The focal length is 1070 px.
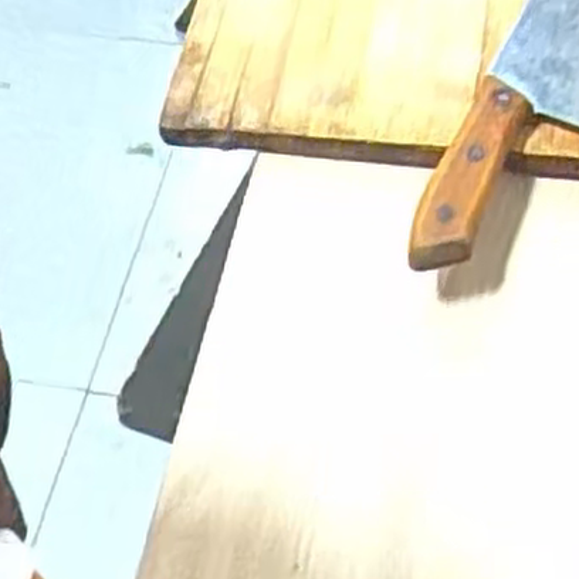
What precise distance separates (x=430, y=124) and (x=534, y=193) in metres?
0.070

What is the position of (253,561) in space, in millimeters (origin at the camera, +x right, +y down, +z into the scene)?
(-15, 117, 476)

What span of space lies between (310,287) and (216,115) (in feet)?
0.350

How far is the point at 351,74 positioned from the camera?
573 millimetres

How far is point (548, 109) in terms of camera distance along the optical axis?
0.548 m

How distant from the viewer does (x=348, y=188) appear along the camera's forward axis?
0.578m

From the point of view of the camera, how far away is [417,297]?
54.9 centimetres

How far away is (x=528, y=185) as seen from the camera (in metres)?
0.565

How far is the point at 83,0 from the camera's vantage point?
1.723 m

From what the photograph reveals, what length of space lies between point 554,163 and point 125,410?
2.818 ft

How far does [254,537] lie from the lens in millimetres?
480

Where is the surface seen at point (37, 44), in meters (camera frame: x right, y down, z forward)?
(-0.396, -0.389, 1.702)

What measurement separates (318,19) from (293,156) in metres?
0.086

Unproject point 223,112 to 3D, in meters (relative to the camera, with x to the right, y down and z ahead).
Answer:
(-0.035, -0.097, 0.580)

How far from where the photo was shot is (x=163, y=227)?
148.3 cm

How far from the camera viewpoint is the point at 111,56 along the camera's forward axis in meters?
1.630
